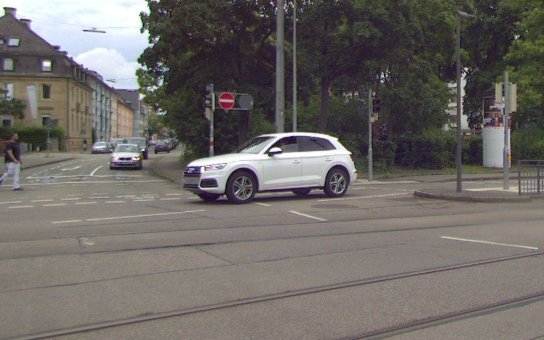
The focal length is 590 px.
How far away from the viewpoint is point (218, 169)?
14.0 m

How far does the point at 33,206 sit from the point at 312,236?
7308 mm

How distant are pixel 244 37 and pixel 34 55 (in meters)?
60.9

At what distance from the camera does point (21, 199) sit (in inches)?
594

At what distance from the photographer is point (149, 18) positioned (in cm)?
2682

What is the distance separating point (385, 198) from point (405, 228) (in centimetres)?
445

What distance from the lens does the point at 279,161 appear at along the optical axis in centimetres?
1452

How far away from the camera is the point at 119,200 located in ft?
46.7

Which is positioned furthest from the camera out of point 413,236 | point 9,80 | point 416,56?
point 9,80

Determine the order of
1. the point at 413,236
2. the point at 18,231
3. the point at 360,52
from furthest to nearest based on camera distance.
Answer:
1. the point at 360,52
2. the point at 18,231
3. the point at 413,236

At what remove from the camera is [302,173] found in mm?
14849

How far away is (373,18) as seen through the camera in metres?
20.0

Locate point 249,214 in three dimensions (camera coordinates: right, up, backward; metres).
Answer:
(-0.38, -0.78, -11.20)

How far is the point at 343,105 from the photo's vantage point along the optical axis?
36.6m

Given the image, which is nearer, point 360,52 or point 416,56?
point 360,52

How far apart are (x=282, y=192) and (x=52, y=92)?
2857 inches

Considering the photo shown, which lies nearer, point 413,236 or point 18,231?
point 413,236

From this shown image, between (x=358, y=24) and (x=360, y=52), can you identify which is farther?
(x=360, y=52)

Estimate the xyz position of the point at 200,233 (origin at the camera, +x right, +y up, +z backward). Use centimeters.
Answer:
(-104, -90, -919)

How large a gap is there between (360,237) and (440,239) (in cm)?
115

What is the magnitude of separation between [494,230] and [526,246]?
1.27 metres

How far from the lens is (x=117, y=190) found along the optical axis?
57.3 feet

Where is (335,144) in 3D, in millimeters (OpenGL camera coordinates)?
(1737, 645, -15608)
